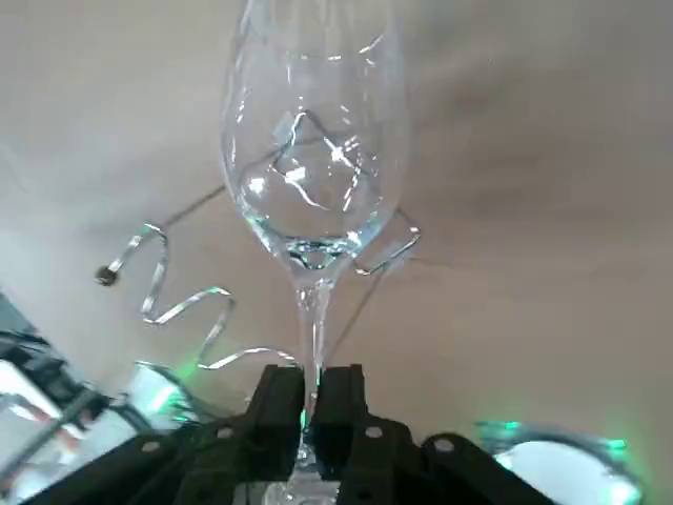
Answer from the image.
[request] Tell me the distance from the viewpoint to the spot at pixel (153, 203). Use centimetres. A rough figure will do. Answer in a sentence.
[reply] The range from the camera to the spot at pixel (153, 203) is 71 centimetres.
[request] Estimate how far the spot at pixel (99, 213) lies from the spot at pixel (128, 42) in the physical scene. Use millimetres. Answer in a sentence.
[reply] As the crow flies, the spot at pixel (128, 42) to the spot at pixel (99, 213) is 406 millimetres.
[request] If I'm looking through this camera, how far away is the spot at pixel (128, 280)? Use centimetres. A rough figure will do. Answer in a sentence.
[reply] Looking through the camera, the spot at pixel (128, 280) is about 94 centimetres away.
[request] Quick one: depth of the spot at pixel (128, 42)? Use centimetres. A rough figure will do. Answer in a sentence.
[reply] The spot at pixel (128, 42) has a depth from the camera of 53 centimetres.
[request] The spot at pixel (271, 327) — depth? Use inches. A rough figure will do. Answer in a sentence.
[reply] The spot at pixel (271, 327) sits 30 inches from the camera.
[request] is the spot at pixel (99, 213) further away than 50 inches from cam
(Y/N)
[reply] N
